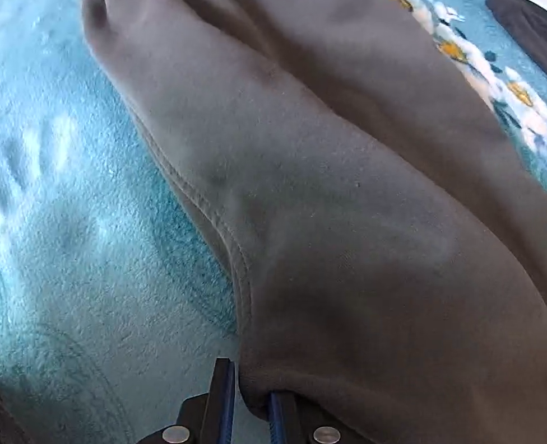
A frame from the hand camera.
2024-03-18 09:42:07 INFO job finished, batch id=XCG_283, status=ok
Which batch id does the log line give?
The batch id is XCG_283.
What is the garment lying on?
It is lying on a plush teal blanket with a floral pattern.
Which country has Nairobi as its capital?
Kenya
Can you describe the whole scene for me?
A grey-brown garment with a stitched seam lies spread over a soft teal blanket with white and yellow flowers. The two dark jaws of a gripper reach in from the bottom edge, with a fold of the garment at their tips. A bit of another dark item shows in the top right corner.
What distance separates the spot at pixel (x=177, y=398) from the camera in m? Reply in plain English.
The depth is 0.140 meters.
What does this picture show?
It shows a close view of a gripper at the edge of a grey-brown piece of clothing spread on a blanket.
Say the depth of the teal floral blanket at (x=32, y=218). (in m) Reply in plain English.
The teal floral blanket at (x=32, y=218) sits about 0.157 meters away.
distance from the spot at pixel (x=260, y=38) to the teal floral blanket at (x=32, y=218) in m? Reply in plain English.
Around 0.160 meters, point to point.
